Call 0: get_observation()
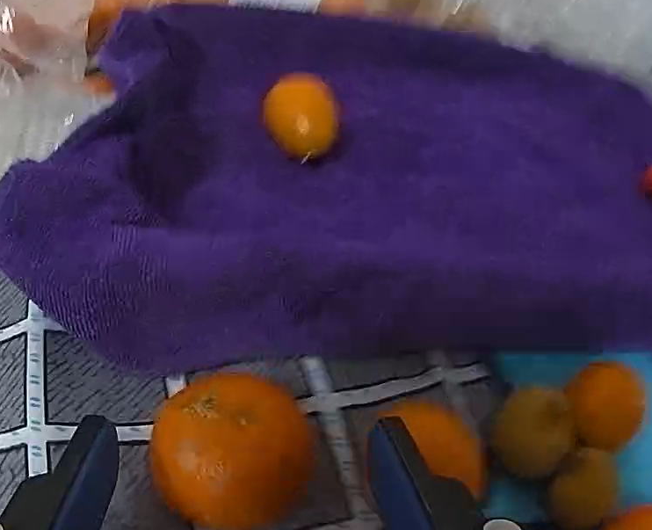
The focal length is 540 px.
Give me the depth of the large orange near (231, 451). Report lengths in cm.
~11.4 cm.

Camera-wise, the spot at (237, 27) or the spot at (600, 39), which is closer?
The spot at (237, 27).

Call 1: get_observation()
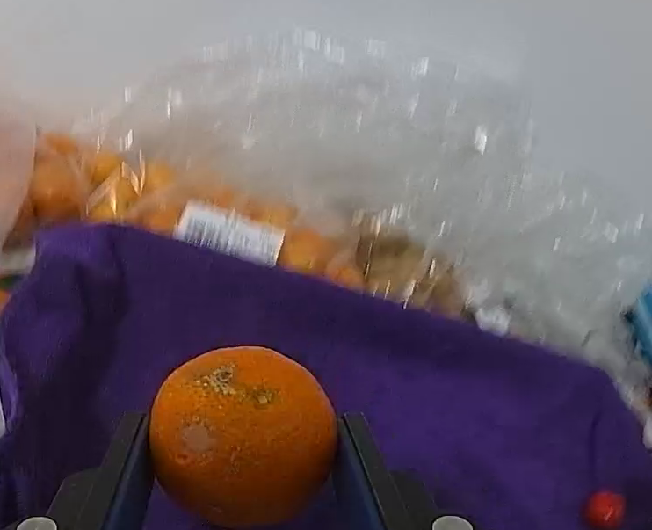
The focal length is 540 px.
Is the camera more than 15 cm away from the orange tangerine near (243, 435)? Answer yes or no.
No.

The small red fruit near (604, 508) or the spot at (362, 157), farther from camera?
The spot at (362, 157).

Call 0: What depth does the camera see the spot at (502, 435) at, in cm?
~14.6 cm.

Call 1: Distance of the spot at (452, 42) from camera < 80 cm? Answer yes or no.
Yes.

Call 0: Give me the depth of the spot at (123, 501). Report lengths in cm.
~12.3 cm.

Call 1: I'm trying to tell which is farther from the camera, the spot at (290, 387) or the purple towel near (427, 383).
The purple towel near (427, 383).

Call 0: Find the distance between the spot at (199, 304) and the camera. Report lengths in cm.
~14.1 cm.

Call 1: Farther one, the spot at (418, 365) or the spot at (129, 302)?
The spot at (418, 365).

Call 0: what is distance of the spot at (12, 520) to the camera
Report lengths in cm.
~6.8 cm.

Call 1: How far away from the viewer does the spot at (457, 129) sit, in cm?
~37.9 cm.

